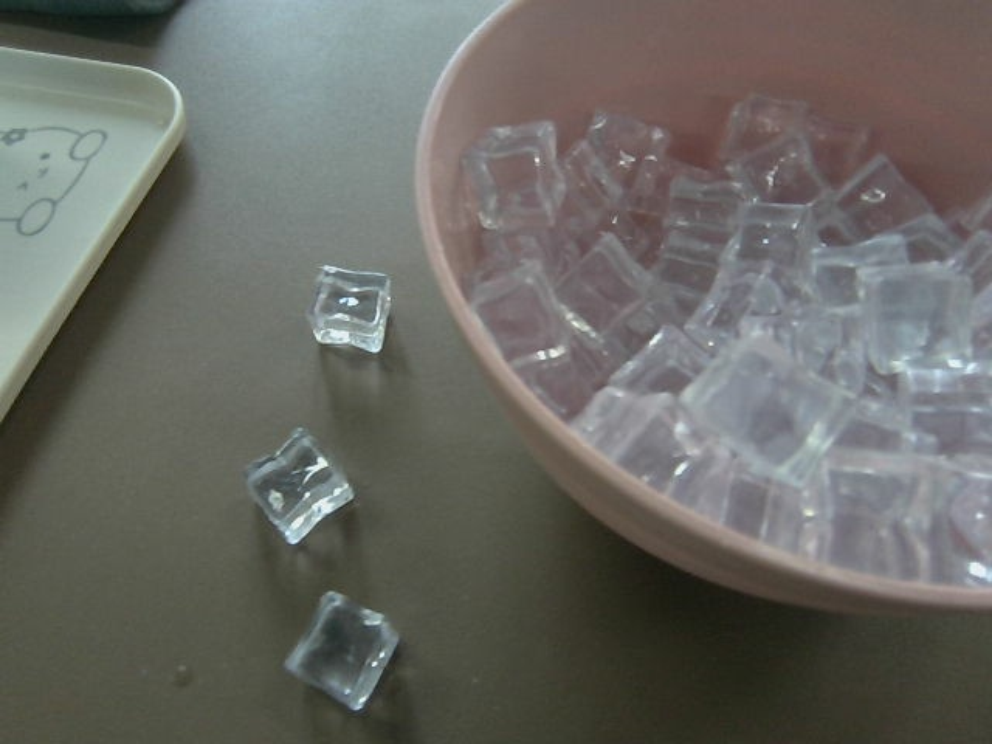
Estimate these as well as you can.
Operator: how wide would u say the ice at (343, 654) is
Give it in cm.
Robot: 2.4
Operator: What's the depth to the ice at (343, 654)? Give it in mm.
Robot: 197
